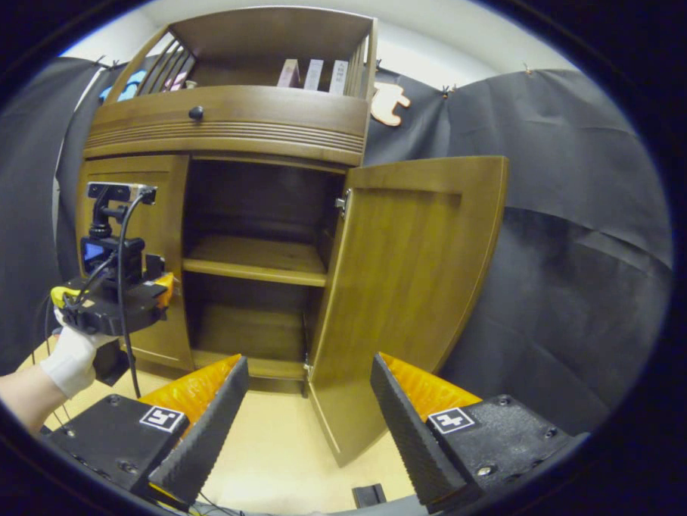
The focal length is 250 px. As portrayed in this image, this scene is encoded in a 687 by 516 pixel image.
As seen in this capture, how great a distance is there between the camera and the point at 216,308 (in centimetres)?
71.5

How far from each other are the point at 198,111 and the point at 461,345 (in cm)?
115.8

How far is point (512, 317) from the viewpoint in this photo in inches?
26.25

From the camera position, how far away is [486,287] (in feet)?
2.636

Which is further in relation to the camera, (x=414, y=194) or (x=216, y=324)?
(x=216, y=324)

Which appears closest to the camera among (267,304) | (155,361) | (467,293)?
(467,293)

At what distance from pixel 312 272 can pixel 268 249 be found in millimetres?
168

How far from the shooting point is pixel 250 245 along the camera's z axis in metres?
0.556

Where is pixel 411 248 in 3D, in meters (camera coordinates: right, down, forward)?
(0.066, -0.011, 0.230)

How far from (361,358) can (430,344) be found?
14.0cm

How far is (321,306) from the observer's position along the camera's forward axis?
0.466 metres

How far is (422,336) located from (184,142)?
0.448 m

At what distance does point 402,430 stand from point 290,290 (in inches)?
30.22

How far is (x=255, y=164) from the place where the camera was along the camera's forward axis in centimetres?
34.1

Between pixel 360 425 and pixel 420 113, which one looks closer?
pixel 360 425

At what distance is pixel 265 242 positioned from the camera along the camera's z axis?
607 millimetres

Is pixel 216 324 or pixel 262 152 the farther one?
pixel 216 324

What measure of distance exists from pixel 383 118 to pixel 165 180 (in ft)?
3.214

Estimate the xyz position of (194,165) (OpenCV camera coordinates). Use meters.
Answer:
(-0.249, -0.186, 0.332)

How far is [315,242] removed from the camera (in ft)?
2.322

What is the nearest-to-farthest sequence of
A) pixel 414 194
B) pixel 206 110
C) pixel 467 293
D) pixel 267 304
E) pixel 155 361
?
pixel 467 293 → pixel 414 194 → pixel 206 110 → pixel 155 361 → pixel 267 304

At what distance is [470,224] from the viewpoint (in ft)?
0.523

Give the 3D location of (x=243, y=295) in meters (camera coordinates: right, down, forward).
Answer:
(-0.348, 0.150, 0.783)
